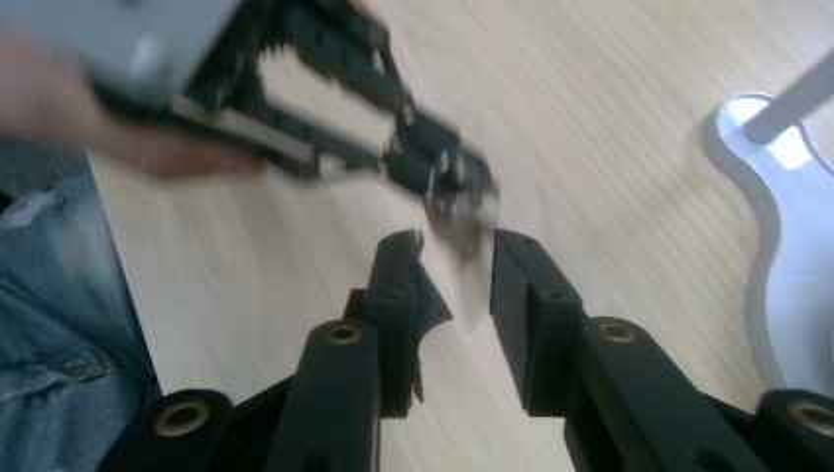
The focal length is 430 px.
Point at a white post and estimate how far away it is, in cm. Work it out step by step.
Location: (809, 93)
Opposite edges: (787, 91), (807, 115)
Size in the image = sqrt((807 - 787)**2 + (115 - 91)**2) = 31 px
Real size ~ 1.8 cm
Depth = focal length * real size / size in the image = 430 * 1.8 / 31 = 25.0 cm
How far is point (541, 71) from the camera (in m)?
0.307
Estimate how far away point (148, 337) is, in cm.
25.2
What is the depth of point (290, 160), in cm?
14.7
